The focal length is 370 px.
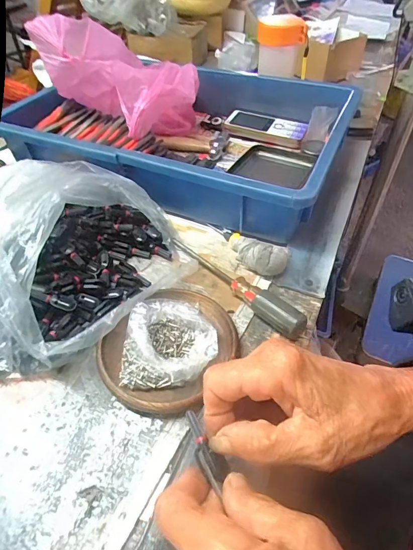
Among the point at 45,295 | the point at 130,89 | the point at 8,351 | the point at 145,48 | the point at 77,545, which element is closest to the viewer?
the point at 77,545

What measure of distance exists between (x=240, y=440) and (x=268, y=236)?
26.1 cm

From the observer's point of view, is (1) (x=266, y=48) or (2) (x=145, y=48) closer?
(1) (x=266, y=48)

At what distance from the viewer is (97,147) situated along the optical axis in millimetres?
416

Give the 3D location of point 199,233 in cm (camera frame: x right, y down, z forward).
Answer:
(-0.8, -4.9, 43.3)

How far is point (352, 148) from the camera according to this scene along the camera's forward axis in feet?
1.826

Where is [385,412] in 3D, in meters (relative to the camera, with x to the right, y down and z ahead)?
(0.089, 0.068, 0.185)

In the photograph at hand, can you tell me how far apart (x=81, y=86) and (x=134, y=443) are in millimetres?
448

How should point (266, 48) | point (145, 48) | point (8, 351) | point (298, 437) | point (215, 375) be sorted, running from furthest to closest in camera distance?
1. point (145, 48)
2. point (266, 48)
3. point (8, 351)
4. point (215, 375)
5. point (298, 437)

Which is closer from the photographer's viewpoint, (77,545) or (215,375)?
(215,375)

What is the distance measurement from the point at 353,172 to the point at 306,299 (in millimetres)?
236

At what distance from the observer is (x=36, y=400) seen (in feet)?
0.976

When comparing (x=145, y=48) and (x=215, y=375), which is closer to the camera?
(x=215, y=375)

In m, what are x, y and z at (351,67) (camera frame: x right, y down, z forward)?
(0.286, -0.410, 0.733)

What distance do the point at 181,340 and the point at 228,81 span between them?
0.443 meters

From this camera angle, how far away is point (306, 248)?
1.312ft

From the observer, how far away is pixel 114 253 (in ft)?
1.314

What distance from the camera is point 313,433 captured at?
178mm

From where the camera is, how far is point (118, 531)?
0.769 ft

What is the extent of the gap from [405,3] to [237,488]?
67.5 cm

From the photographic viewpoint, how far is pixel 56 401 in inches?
11.71

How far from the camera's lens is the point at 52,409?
0.963 feet

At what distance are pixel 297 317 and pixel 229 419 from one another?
0.141 m
